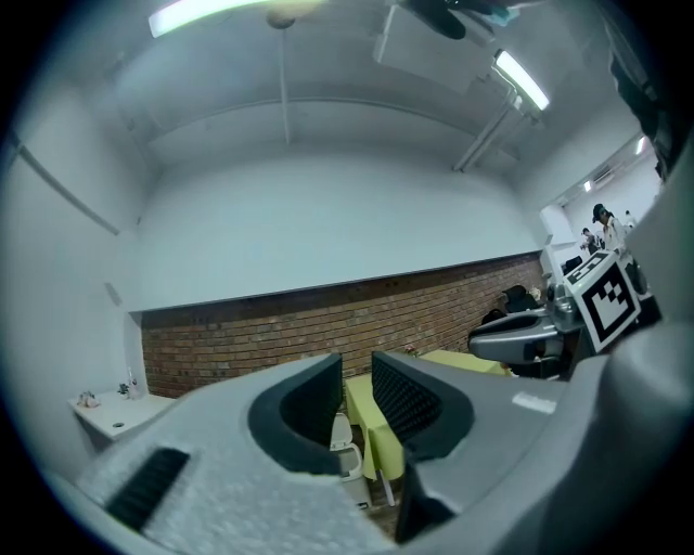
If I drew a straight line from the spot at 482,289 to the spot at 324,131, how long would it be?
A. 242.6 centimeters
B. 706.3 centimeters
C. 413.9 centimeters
A. 242.6 centimeters
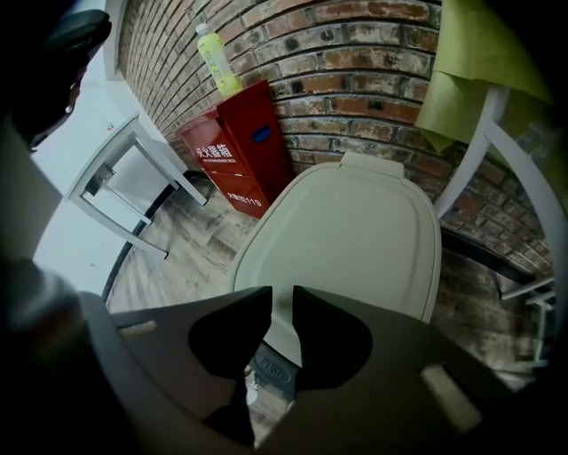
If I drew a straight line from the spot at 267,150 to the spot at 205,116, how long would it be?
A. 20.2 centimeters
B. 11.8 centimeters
A. 20.2 centimeters
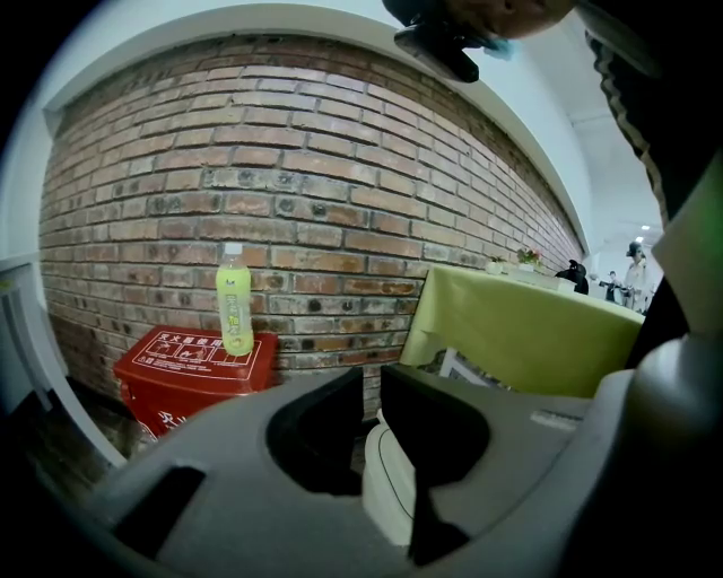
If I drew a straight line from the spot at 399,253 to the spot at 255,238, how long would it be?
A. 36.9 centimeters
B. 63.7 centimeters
A. 36.9 centimeters
